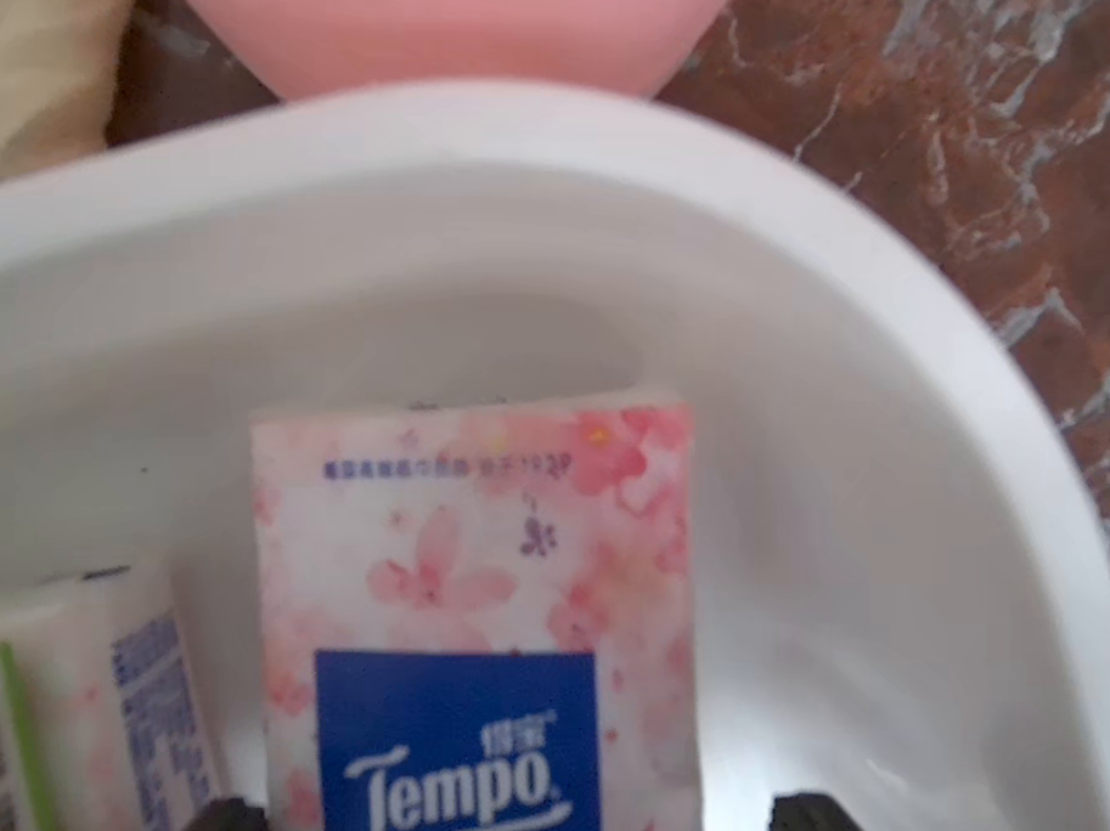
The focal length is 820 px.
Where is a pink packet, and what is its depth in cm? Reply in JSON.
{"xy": [475, 544], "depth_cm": 9.2}
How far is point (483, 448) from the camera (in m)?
0.09
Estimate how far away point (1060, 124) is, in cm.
12.6
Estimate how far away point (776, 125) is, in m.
0.12
